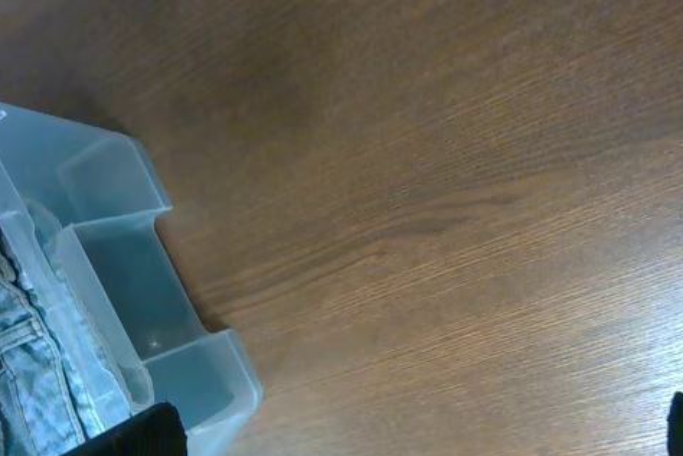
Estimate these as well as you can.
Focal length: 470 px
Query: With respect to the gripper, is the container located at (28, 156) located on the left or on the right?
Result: left
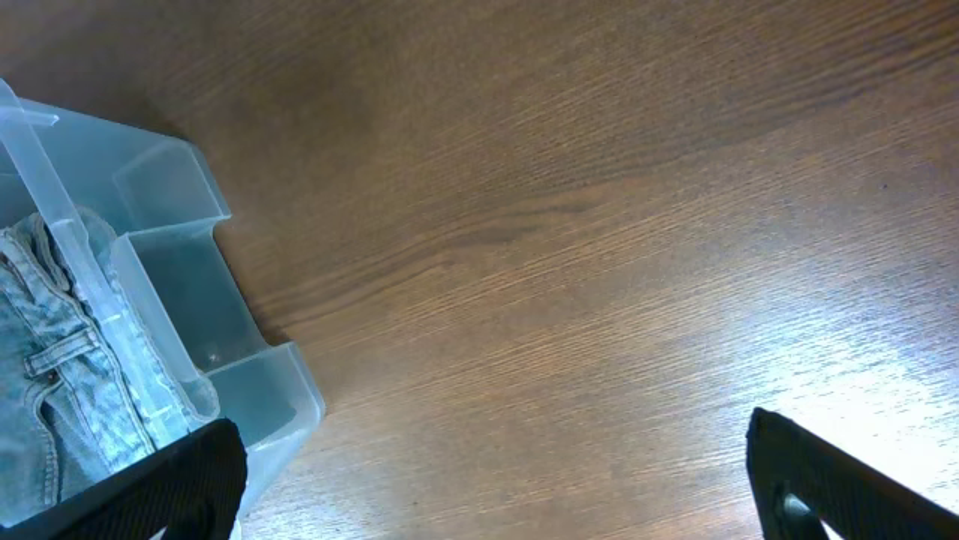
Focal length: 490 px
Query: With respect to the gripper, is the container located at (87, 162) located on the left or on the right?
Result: left
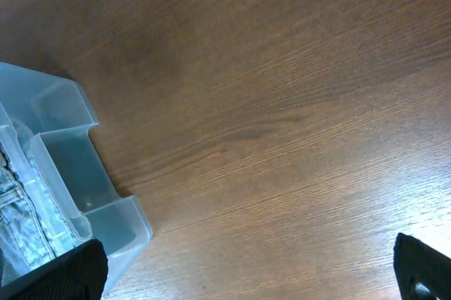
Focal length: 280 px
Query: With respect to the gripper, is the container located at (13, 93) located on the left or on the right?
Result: left
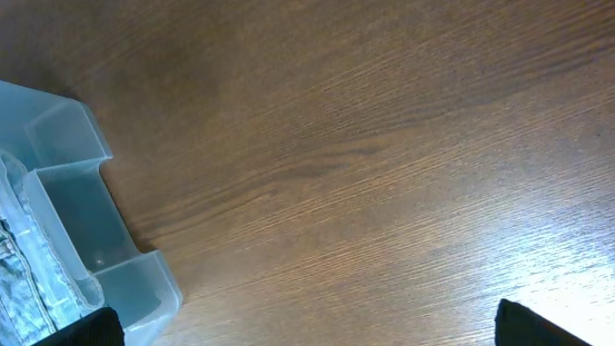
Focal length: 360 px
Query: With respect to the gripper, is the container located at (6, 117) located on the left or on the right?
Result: left
